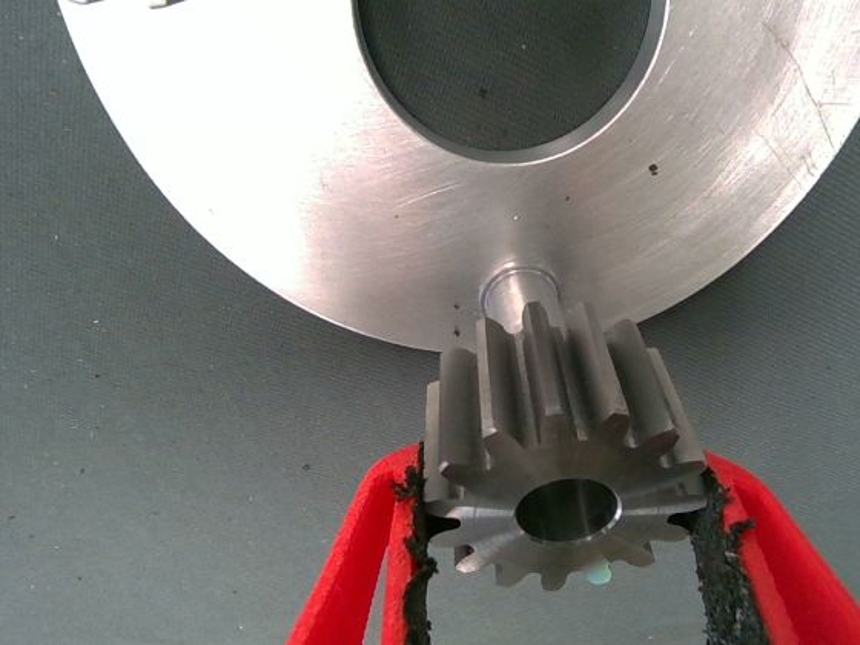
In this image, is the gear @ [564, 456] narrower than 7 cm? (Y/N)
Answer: Y
